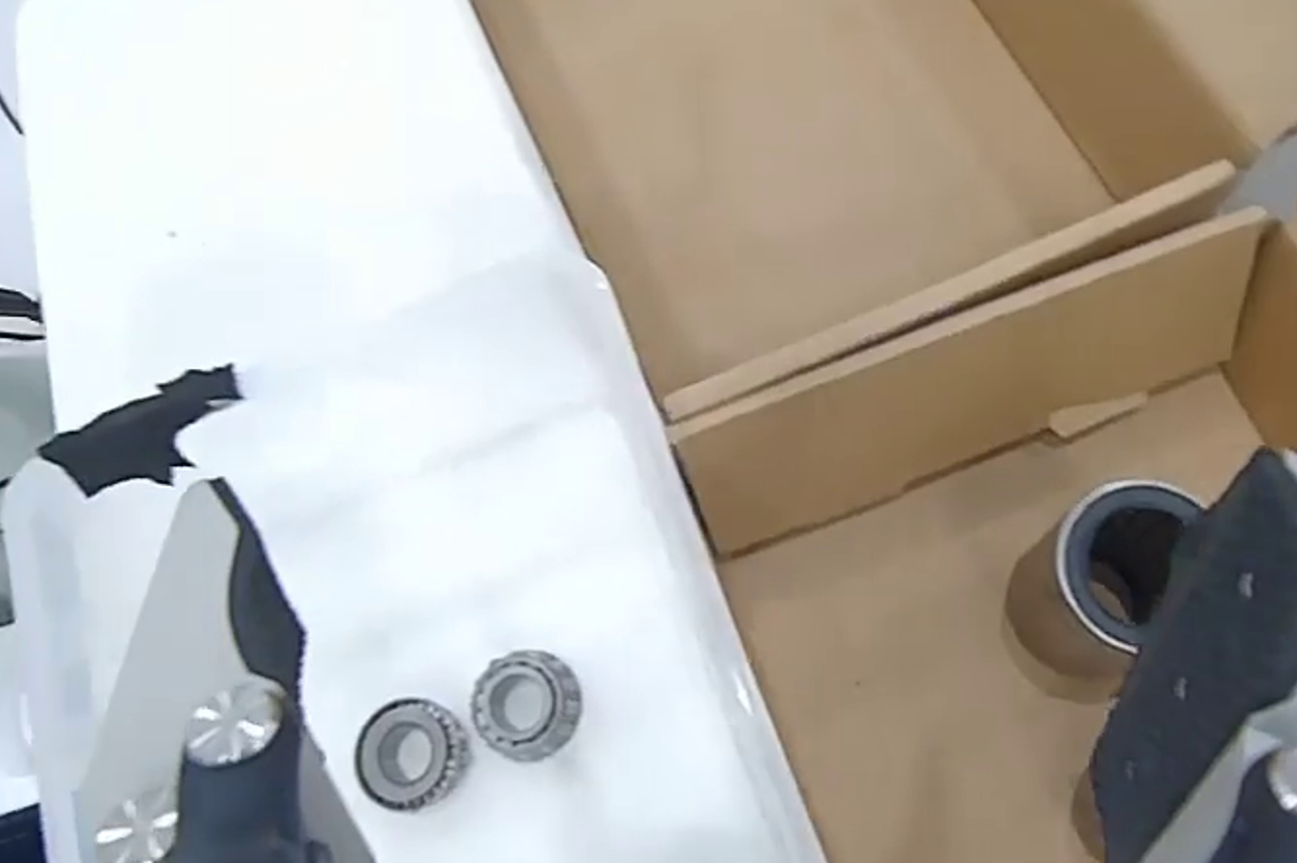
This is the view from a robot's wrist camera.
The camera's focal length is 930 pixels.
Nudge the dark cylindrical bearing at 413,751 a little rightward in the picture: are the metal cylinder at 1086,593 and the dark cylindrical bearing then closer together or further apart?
closer together
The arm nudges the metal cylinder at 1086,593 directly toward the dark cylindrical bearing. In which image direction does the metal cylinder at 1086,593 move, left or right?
left
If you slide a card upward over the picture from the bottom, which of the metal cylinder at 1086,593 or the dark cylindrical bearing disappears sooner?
the dark cylindrical bearing
